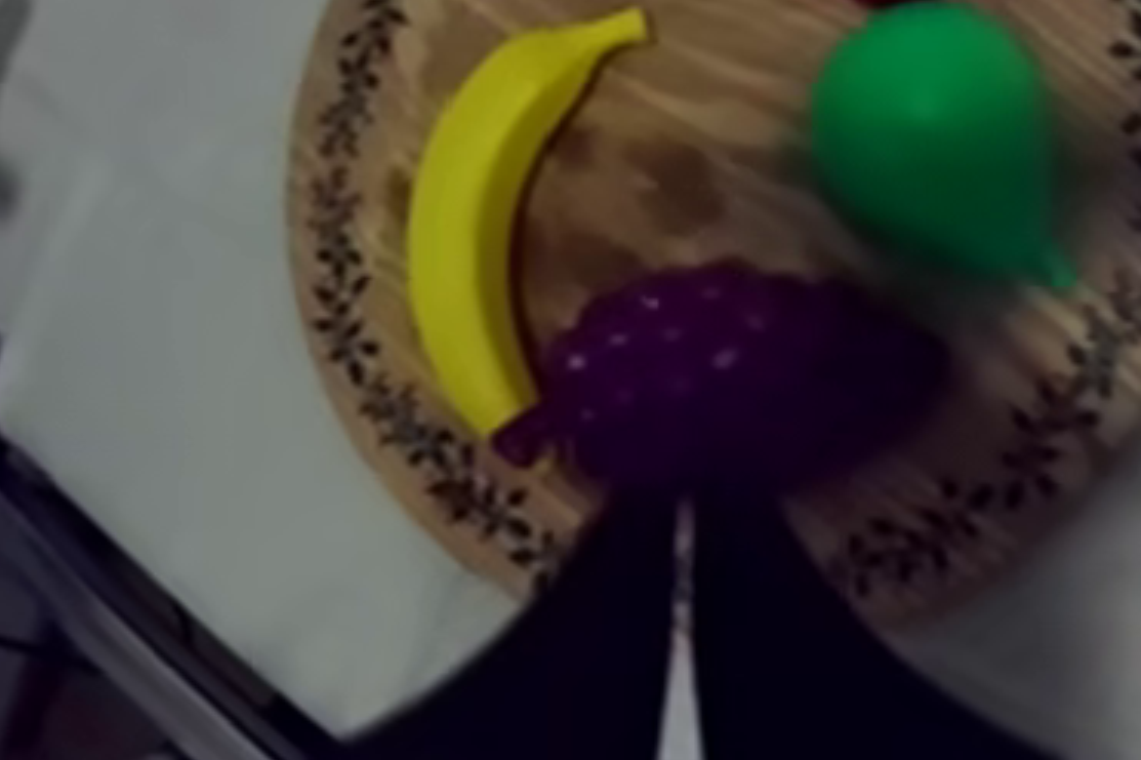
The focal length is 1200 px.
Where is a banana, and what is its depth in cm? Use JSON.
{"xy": [505, 112], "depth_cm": 36.8}
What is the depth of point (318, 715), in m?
0.40
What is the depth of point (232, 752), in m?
0.42
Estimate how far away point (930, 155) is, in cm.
30.8
